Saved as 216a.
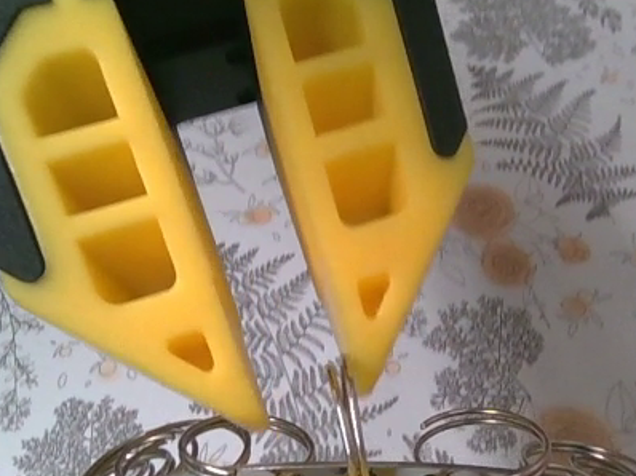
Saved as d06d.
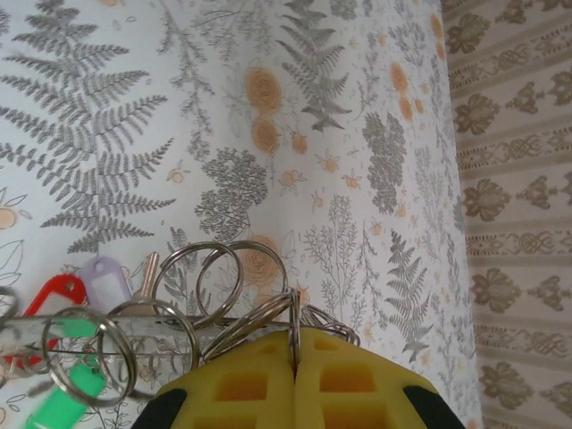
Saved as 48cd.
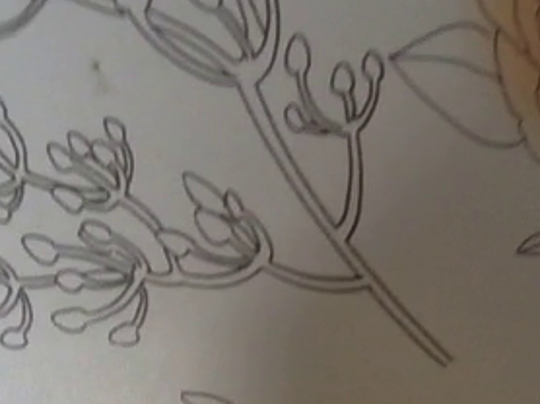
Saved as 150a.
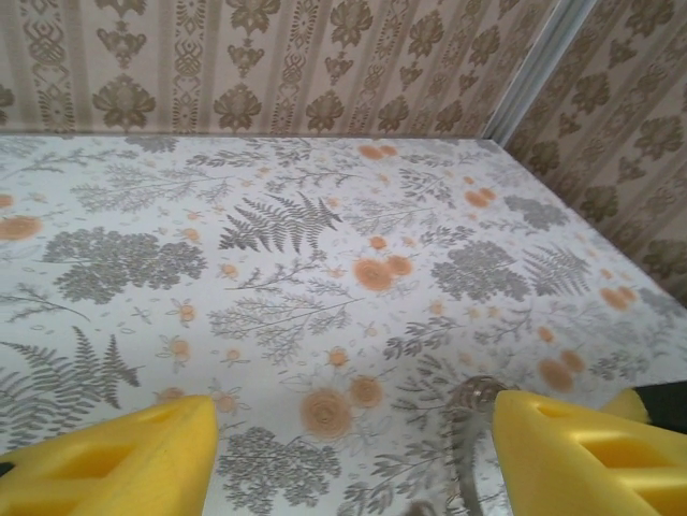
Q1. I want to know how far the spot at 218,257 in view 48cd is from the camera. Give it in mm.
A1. Looks like 87mm.

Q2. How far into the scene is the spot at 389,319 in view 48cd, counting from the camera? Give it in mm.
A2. Maybe 86mm.

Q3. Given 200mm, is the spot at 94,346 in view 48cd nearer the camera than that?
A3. Yes.

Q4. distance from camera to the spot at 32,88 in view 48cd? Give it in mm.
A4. Somewhere near 86mm.

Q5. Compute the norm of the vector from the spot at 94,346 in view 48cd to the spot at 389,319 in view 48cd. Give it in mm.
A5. Straight line: 36mm.

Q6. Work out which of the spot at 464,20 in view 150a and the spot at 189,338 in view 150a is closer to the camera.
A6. The spot at 189,338 in view 150a is nearer the lens.

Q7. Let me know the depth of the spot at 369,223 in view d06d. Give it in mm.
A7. Roughly 383mm.

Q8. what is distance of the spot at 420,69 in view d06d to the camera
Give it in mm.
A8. That's 506mm.

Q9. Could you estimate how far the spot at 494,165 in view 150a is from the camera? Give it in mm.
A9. The spot at 494,165 in view 150a sits about 773mm away.

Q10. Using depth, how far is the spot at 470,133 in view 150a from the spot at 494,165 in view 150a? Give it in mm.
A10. roughly 145mm

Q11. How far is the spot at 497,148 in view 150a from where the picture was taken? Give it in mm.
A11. Around 835mm.

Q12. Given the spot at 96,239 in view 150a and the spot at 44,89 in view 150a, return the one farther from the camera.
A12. the spot at 44,89 in view 150a

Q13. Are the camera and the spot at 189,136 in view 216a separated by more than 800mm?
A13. No.

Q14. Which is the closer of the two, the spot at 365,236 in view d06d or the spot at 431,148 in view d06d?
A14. the spot at 365,236 in view d06d

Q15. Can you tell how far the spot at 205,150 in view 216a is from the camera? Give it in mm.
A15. Approximately 415mm.

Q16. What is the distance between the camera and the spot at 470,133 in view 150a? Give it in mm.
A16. It's 885mm away.

